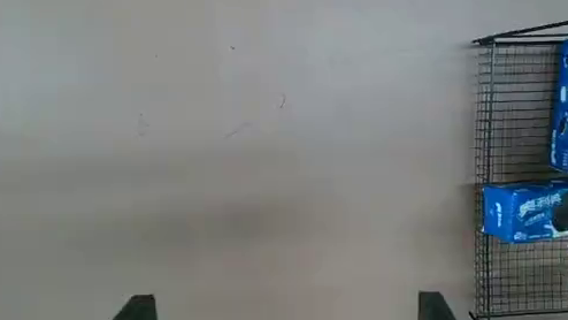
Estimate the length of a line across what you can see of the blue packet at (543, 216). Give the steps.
Actual size ≈ 6.9 cm
Opposite edges: (540, 182), (545, 239)
Size in the image = √((545 − 540)² + (239 − 182)²) = 57 px
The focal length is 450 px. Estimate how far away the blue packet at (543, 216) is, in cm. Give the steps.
Depth = focal length × actual size / size in the image = 450 × 6.9 / 57 = 54.5 cm
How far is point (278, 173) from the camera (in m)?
0.62
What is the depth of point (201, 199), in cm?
62.2
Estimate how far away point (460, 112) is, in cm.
61.4
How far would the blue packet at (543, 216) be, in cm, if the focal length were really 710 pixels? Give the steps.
Depth = focal length × actual size / size in the image = 710 × 6.9 / 57 = 85.9 cm
